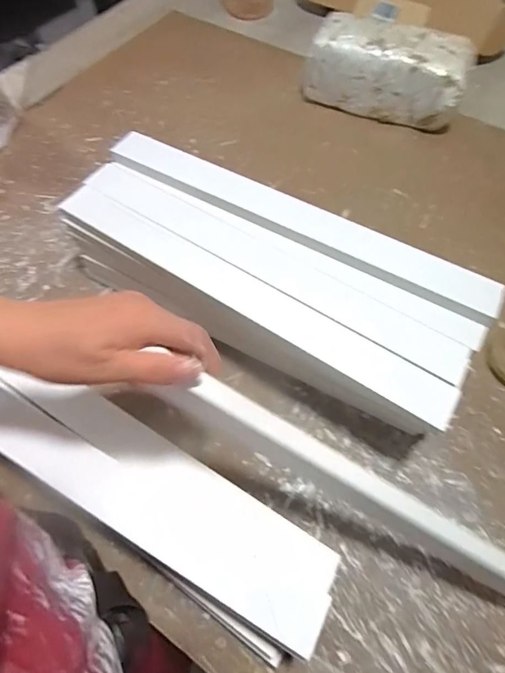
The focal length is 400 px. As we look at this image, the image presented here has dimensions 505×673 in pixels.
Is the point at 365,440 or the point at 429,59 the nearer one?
the point at 365,440

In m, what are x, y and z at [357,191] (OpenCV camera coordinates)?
(0.158, -0.219, 0.587)

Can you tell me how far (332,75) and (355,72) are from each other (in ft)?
0.123

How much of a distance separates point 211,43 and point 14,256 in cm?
58.4

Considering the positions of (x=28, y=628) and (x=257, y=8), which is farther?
(x=257, y=8)

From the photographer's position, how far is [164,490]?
0.357m

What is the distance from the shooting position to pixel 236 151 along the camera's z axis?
24.63 inches

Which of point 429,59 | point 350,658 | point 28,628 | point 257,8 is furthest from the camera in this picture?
point 257,8

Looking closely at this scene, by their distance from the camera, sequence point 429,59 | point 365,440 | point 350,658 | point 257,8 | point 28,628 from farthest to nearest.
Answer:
1. point 257,8
2. point 429,59
3. point 365,440
4. point 350,658
5. point 28,628

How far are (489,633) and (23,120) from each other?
3.064 feet

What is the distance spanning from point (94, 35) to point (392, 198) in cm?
73.2

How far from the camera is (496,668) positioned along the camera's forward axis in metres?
0.339

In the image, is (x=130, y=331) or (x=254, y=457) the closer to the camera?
(x=130, y=331)

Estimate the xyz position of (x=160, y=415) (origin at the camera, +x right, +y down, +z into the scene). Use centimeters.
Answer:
(-9.9, 8.6, 43.9)

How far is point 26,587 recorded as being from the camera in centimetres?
22.8

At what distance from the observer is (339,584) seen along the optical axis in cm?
36.3

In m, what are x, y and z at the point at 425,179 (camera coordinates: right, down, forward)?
(0.263, -0.239, 0.588)

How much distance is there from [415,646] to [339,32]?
0.765m

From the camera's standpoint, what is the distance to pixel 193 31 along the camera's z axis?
803mm

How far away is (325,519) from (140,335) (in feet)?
0.868

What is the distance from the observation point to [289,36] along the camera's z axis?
2.650 feet

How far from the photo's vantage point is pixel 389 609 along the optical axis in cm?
35.7

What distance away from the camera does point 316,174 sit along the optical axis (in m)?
0.598
